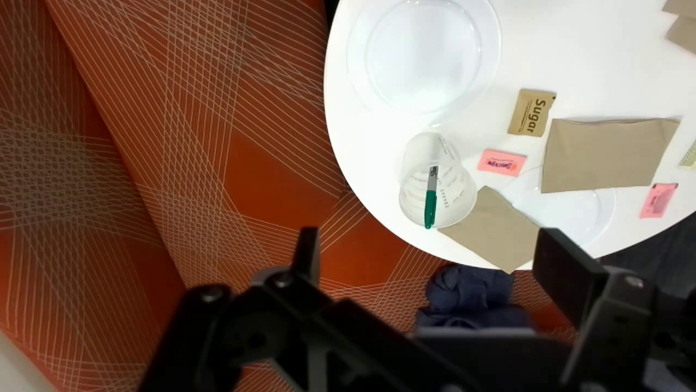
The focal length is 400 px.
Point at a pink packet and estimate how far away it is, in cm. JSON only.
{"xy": [660, 194], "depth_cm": 58.4}
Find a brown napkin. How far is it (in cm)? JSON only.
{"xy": [496, 232], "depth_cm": 63.6}
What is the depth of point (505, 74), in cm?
49.9
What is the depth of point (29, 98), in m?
0.699
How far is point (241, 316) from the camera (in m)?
0.110
